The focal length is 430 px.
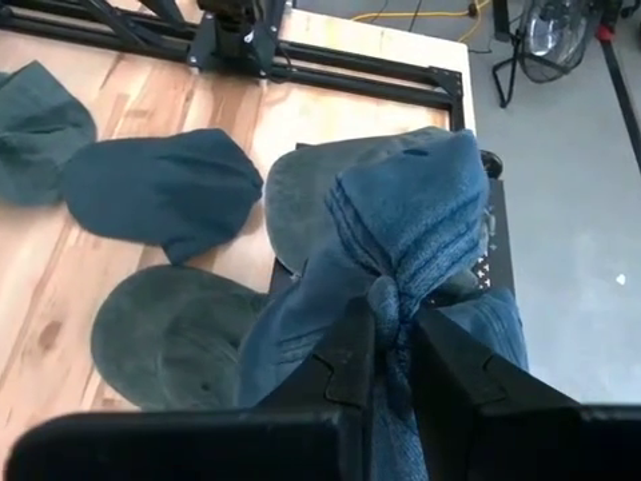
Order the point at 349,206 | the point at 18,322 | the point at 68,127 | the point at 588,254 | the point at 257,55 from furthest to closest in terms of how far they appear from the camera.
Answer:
the point at 588,254
the point at 257,55
the point at 68,127
the point at 18,322
the point at 349,206

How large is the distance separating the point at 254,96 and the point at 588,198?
1.643m

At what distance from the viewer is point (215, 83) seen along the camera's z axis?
69.0 centimetres

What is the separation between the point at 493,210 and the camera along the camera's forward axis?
1.459ft

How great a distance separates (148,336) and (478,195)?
1.397ft

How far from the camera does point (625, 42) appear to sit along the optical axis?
2311 millimetres

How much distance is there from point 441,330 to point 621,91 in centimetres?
266.5

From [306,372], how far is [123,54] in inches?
30.02

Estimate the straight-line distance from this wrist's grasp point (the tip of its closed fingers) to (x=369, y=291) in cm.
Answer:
1.2

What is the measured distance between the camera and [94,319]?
50.0 cm

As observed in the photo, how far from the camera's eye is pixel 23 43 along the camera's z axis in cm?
68.1

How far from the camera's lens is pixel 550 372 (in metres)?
1.385

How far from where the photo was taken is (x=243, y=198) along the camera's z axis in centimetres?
54.8

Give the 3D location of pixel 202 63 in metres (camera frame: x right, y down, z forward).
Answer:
(-0.180, -0.273, 0.681)

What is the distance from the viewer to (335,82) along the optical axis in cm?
71.0

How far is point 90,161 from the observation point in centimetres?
56.3

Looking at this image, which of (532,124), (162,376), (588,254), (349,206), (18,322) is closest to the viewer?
(349,206)

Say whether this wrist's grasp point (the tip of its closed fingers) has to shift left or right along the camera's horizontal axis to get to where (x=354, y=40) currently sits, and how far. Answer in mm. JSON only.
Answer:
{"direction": "right", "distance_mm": 44}

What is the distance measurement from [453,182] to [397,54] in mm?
737

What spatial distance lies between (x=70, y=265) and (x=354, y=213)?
512mm

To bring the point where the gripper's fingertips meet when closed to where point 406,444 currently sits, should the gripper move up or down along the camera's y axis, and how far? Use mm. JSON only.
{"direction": "down", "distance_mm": 28}

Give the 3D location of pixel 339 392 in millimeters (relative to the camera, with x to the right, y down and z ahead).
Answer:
(3, 22, 62)

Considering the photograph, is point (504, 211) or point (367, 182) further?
point (504, 211)

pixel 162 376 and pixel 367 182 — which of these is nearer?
pixel 367 182

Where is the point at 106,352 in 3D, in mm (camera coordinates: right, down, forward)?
(-222, 116, 466)

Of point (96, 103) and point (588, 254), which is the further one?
point (588, 254)

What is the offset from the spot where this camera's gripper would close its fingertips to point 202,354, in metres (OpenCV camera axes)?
(-0.137, 0.097, 0.340)
